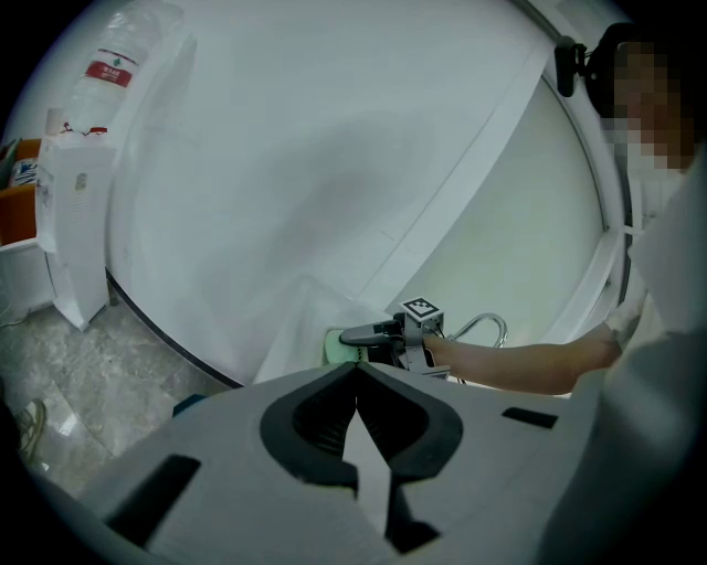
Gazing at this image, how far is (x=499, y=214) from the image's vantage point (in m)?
0.546

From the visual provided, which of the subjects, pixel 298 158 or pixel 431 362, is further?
pixel 298 158

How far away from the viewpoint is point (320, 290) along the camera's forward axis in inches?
17.24

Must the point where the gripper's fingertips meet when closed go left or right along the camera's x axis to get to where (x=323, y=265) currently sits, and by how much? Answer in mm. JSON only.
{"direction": "left", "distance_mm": 90}

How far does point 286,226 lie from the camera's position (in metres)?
0.407

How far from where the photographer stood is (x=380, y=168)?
36.1cm

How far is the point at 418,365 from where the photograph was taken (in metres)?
0.226

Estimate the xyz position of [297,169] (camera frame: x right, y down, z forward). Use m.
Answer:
(-0.136, -0.278, 0.355)

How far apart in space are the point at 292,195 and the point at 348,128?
21.9 centimetres

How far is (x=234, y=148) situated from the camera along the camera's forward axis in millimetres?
317

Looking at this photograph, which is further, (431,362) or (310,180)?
(310,180)

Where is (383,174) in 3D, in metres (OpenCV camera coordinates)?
(0.076, -0.264, 0.367)

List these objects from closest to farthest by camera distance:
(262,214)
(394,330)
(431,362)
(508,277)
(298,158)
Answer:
(431,362) → (394,330) → (298,158) → (262,214) → (508,277)

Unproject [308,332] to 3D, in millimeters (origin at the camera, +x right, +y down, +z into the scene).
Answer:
(-91, 106, 331)

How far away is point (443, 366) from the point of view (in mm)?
223

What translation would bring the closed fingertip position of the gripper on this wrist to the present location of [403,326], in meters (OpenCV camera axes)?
(0.080, 0.024, 0.168)

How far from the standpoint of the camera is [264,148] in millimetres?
327

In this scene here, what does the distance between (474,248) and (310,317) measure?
2.236ft

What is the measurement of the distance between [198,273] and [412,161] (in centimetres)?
73.0

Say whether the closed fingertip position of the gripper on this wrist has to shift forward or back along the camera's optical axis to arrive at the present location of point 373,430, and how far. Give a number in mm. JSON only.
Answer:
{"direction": "back", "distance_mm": 25}

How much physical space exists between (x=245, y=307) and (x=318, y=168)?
0.471m

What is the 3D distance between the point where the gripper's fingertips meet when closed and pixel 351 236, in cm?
35.8

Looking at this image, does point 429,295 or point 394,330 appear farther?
point 429,295

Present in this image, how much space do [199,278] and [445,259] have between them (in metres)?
0.911

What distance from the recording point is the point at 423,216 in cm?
40.9

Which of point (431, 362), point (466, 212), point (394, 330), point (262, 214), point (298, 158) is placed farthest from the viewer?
point (466, 212)

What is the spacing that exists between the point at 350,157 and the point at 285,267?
1.100 feet
